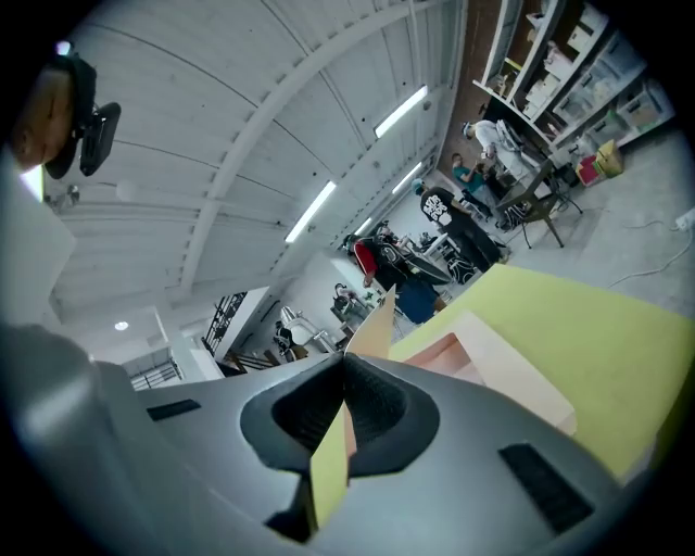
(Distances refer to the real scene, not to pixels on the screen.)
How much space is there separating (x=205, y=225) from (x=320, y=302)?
3.663 m

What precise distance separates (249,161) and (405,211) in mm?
4816

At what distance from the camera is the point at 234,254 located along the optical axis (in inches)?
96.75

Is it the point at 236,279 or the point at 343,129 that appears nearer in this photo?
the point at 343,129

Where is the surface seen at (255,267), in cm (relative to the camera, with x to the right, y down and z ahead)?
(-196.8, -14.0, 322.6)

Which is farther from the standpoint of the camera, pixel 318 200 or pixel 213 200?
pixel 318 200

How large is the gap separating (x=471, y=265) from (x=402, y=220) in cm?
328.7

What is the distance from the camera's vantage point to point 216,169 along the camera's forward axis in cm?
127.2

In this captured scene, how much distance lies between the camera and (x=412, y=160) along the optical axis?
162.94 inches

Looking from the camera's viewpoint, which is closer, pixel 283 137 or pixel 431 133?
pixel 283 137

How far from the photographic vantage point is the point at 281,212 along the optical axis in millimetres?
2559

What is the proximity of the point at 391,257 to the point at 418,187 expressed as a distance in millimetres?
1290

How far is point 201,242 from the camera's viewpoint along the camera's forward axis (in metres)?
1.587

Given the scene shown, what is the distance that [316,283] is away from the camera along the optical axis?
4.801 m

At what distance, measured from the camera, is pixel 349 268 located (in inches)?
204.27

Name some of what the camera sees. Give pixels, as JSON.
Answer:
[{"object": "folder", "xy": [495, 364]}, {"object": "thin cover", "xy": [331, 456]}]

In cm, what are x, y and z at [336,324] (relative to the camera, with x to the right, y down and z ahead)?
(-34.1, 145.8, 464.1)

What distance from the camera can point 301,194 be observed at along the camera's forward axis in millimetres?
2566
